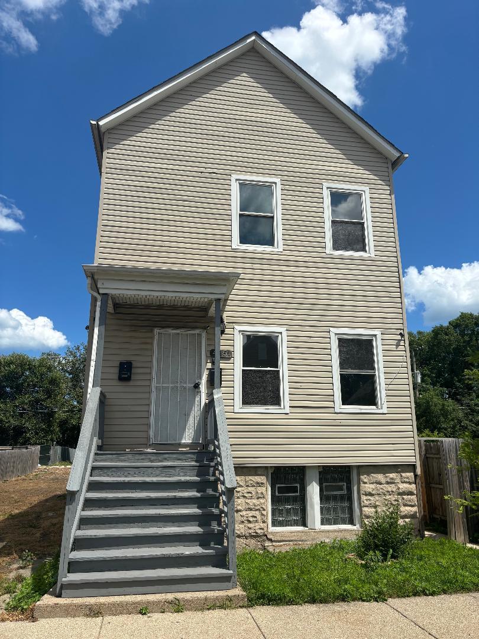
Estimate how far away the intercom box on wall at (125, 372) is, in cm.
780.1
